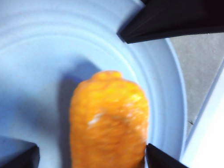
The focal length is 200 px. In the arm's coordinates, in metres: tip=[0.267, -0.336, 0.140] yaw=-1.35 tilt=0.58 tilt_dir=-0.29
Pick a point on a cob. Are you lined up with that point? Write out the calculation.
Cob: pixel (108, 137)
Going straight down, the gripper lands at: (95, 150)
Offset right in the picture ≈ 0.003 m
Offset up in the picture ≈ 0.008 m
Picture right, in the arm's axes = (cos(yaw), sin(yaw)) = (cos(-1.35), sin(-1.35)) = (0.219, -0.976)
Picture up, in the arm's axes = (-sin(yaw), cos(yaw)) = (0.976, 0.219)
Move = offset right × picture right + offset up × picture up = 0.003 × (0.219, -0.976) + 0.008 × (0.976, 0.219) = (0.008, -0.001) m
Target = tip + move = (0.267, -0.336) + (0.008, -0.001) = (0.275, -0.337) m
Length of the move = √(0.008² + (-0.001)²) = 0.008 m
Lined up (within 0.02 m)? 0.008 < 0.02, so yes
